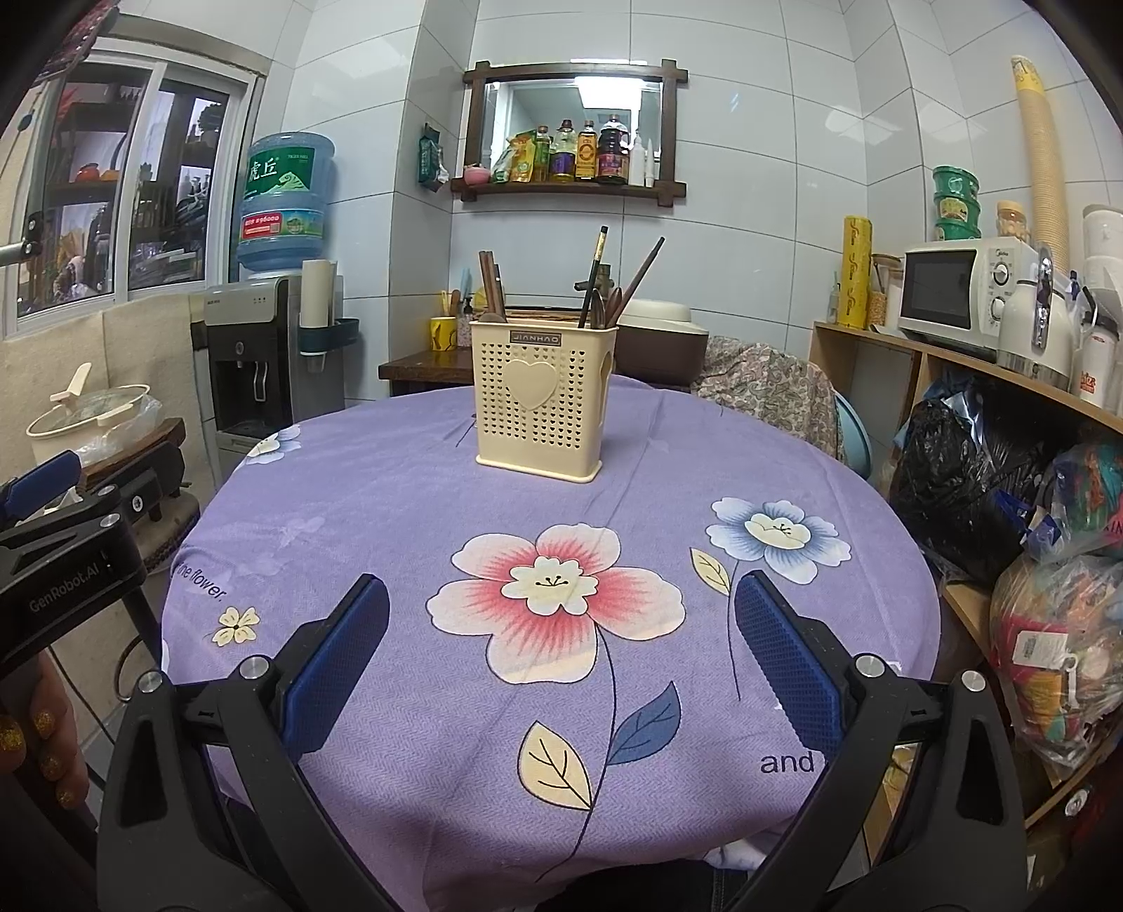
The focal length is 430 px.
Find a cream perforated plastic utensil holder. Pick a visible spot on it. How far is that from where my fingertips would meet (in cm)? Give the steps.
Where the fingertips would meet: pixel (565, 571), depth ~ 12.9 cm
Cream perforated plastic utensil holder: pixel (540, 374), depth ~ 41.4 cm
Forward = object depth - fingertip depth = 41.4 - 12.9 = 28.5 cm
Right of the fingertips ~ -2.2 cm
Down from the fingertips ~ -11.2 cm
Total distance = sqrt(forward**2 + right**2 + down**2) = sqrt(28.5**2 + (-2.2)**2 + (-11.2)**2) = 30.7 cm
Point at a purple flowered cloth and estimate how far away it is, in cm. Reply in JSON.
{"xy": [563, 707], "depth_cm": 19.0}
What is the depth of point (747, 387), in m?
0.920
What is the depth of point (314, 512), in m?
0.344
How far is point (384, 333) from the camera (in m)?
1.090
